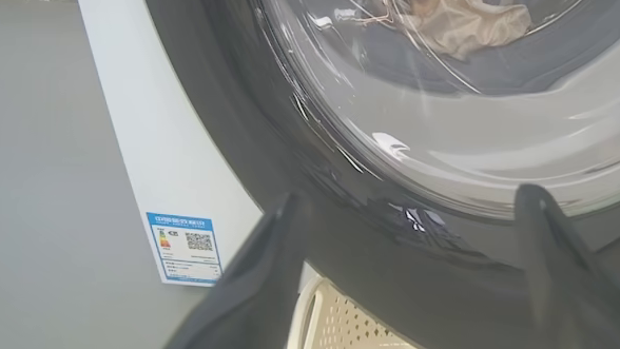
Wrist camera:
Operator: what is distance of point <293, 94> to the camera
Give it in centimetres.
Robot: The camera is 41.0 centimetres from point <293, 94>.
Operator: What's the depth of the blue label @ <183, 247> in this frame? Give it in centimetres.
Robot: Looks like 61.4 centimetres.
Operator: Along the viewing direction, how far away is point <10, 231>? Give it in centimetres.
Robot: About 76.8 centimetres from the camera.
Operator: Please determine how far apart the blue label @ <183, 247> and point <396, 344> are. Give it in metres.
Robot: Looks like 0.264 metres.
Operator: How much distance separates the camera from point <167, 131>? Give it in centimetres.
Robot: It's about 51.0 centimetres away.
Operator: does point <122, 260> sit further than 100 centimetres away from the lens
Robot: No.
